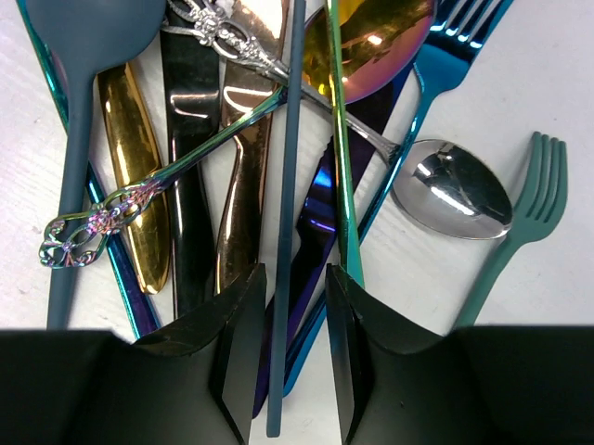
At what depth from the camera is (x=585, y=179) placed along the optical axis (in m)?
0.168

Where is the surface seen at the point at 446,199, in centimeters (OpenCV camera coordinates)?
(6.3, -0.9, 14.9)

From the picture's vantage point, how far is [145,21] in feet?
0.371

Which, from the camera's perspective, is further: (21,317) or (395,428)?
(21,317)

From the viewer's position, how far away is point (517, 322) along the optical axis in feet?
0.620

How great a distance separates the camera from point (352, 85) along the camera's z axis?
0.433 feet

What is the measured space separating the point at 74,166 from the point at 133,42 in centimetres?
4.8

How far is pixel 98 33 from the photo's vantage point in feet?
0.368

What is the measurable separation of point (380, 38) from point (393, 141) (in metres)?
0.040

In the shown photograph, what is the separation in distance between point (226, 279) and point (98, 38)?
0.095 m

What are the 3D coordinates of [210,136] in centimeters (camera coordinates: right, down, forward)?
(-3.1, -3.1, 13.4)

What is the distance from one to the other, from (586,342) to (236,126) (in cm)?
12.0

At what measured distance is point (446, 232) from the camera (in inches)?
6.15

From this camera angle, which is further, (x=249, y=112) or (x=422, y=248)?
(x=422, y=248)

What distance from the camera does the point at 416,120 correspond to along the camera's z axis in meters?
0.146

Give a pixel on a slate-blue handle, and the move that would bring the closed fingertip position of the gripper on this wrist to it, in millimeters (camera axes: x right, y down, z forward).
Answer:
[289,185], offset (-2, -35, -3)

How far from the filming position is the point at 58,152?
132 mm
